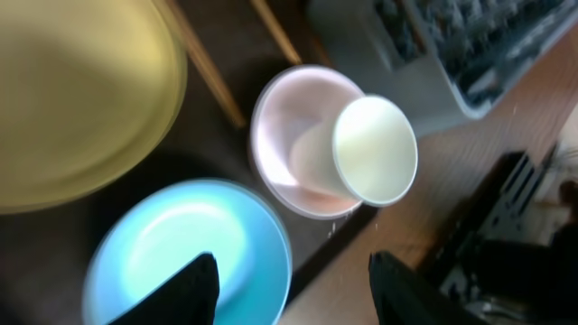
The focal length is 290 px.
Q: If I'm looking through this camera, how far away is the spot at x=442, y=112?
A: 0.249m
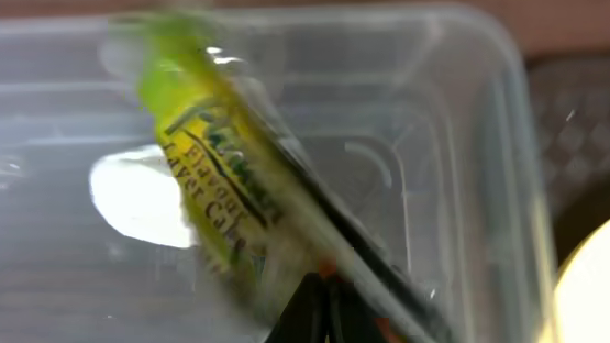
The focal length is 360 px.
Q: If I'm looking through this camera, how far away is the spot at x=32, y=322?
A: 0.186m
